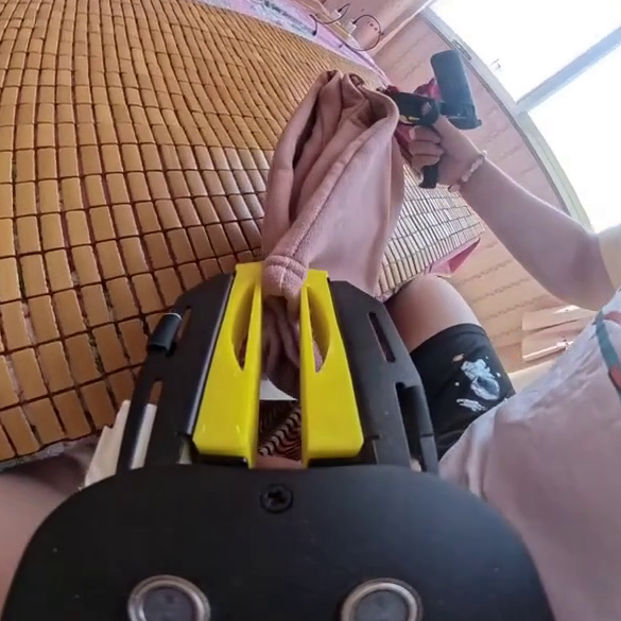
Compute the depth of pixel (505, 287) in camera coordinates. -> Around 1.569 meters
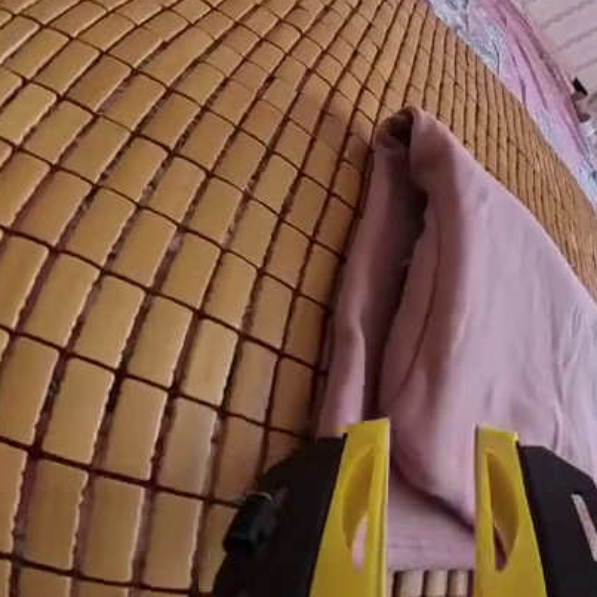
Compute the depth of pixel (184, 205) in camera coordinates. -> Around 0.231 meters
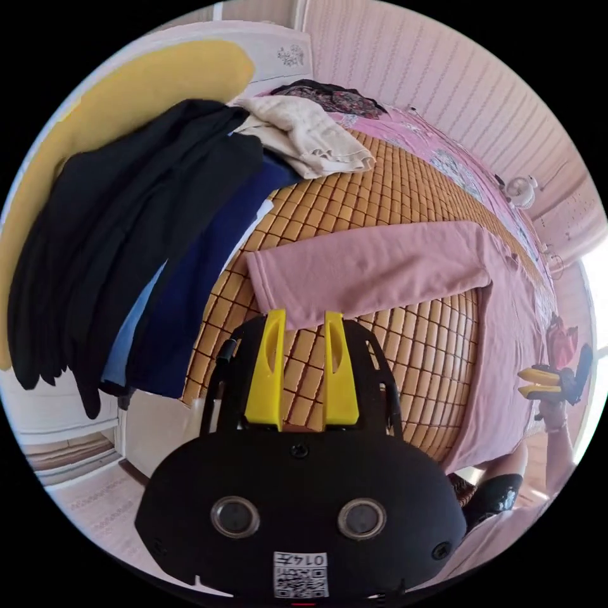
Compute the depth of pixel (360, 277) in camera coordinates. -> Around 0.267 meters
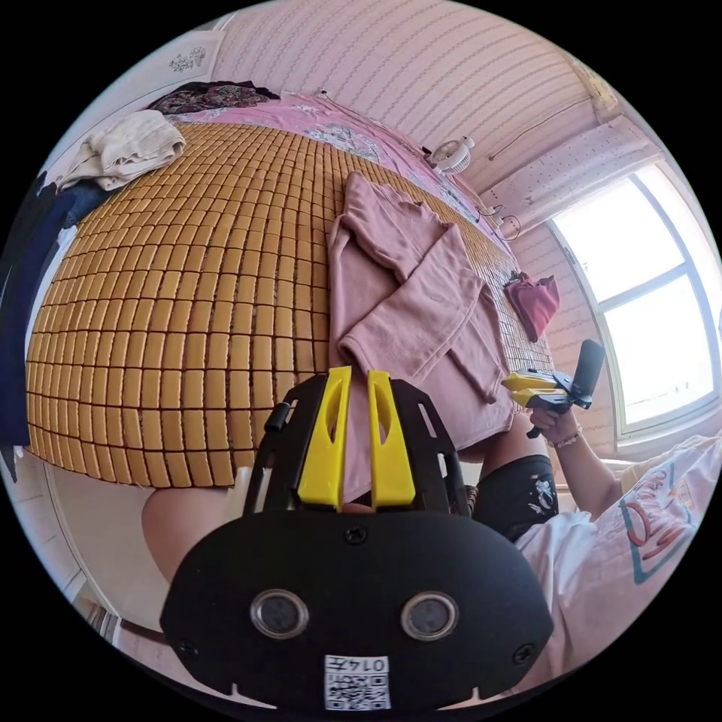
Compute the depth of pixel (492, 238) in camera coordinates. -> Around 0.931 meters
